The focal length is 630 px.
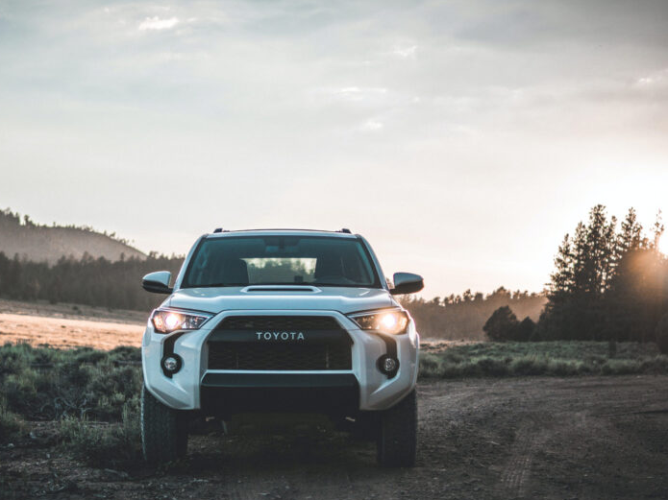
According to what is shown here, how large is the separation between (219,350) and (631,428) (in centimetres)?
567

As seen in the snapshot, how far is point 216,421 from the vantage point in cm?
568

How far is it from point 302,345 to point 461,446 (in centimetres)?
289

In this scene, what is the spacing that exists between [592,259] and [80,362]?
59262 mm

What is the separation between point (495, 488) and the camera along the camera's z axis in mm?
5368

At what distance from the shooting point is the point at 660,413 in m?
9.21

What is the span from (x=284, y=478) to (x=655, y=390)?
9.13 m

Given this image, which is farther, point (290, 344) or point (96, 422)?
point (96, 422)

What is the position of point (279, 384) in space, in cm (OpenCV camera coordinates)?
(-44, 107, 497)

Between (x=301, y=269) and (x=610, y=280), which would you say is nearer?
(x=301, y=269)

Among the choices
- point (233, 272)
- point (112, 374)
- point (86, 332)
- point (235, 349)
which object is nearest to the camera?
point (235, 349)

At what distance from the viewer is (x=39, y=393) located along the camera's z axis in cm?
964

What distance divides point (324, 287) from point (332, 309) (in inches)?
32.8

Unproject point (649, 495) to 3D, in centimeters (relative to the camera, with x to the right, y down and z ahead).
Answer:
(245, 193, 520)

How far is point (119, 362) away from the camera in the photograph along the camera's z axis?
15833mm

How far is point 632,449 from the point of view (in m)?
6.98

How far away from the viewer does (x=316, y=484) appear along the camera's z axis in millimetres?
5293

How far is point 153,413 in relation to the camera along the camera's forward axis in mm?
5384

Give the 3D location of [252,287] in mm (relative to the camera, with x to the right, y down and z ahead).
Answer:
(-772, 354, 5853)

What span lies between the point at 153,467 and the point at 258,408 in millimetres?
1390

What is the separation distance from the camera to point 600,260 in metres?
65.6

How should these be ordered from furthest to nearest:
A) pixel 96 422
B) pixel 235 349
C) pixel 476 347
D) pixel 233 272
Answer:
pixel 476 347 > pixel 96 422 > pixel 233 272 > pixel 235 349

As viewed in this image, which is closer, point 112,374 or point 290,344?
point 290,344
